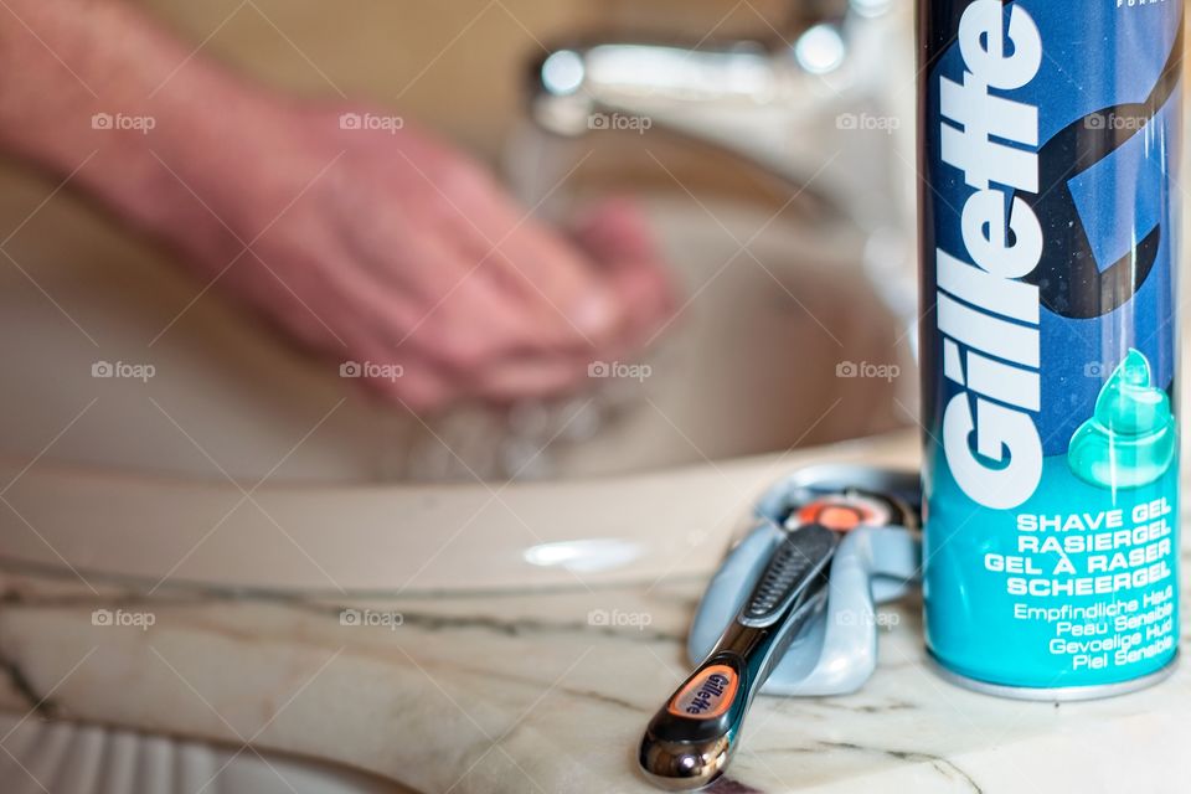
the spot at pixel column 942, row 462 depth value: 16 inches
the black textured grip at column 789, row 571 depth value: 17 inches
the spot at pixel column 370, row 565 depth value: 19 inches
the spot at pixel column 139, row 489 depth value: 20 inches
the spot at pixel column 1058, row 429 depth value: 15 inches
